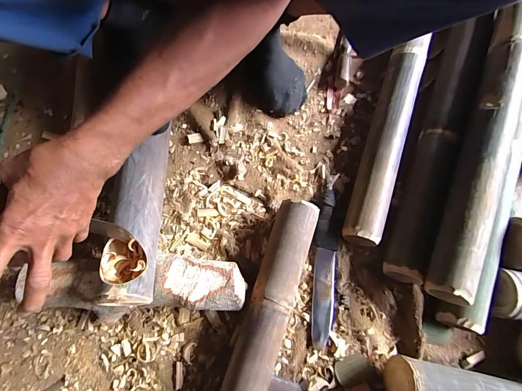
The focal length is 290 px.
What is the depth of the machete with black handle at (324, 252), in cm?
48.1
